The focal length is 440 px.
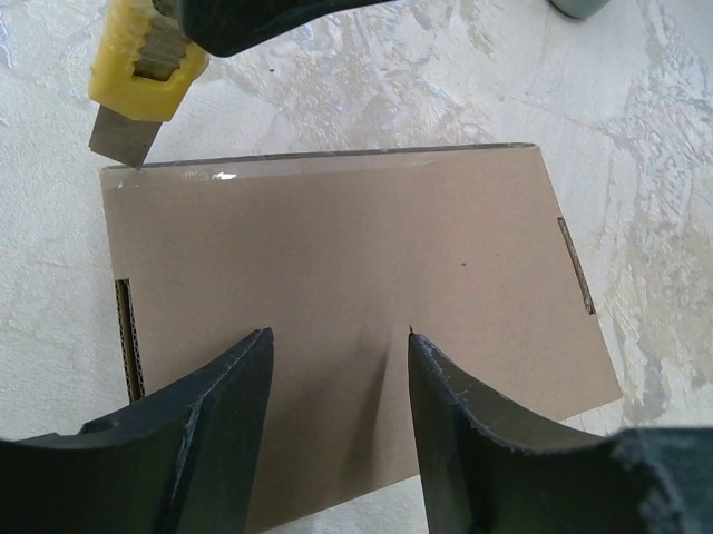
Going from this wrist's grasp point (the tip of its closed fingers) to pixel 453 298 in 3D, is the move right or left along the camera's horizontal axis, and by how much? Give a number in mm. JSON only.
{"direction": "right", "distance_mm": 46}

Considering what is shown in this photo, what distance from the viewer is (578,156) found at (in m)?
0.282

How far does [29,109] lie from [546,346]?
24.2cm

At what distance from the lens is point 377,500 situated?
0.185 meters

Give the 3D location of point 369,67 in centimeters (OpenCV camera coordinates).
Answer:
(0.3, -11.4, 24.2)

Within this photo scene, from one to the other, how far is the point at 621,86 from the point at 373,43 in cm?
19.7

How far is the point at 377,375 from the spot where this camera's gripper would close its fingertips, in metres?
0.026

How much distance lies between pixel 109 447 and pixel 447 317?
0.471ft

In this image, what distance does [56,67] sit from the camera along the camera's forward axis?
185mm

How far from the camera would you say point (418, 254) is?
18.2cm

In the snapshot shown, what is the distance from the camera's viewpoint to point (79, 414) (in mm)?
158

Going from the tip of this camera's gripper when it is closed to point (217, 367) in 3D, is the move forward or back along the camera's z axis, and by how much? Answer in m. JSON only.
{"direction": "back", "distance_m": 0.042}

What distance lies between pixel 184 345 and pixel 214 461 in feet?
0.212

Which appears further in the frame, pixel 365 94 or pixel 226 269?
pixel 365 94

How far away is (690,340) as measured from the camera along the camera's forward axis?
0.275m

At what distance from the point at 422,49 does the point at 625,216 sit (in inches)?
6.67

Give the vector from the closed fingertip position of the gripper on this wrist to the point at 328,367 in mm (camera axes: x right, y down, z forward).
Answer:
(-5, 11, 10)

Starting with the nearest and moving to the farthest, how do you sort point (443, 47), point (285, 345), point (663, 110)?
point (285, 345), point (443, 47), point (663, 110)

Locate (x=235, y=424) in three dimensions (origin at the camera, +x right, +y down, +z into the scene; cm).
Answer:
(-3.0, 3.6, 10.1)

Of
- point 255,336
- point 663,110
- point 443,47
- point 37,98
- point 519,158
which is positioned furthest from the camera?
point 663,110

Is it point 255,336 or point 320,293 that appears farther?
point 320,293

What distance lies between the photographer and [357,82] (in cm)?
23.6

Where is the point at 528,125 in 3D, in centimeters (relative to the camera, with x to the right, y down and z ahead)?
(10.4, -9.2, 27.3)

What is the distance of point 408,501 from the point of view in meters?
0.190

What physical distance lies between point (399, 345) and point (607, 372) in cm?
10.8

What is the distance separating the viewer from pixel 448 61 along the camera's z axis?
0.263 m

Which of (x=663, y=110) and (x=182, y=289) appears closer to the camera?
(x=182, y=289)
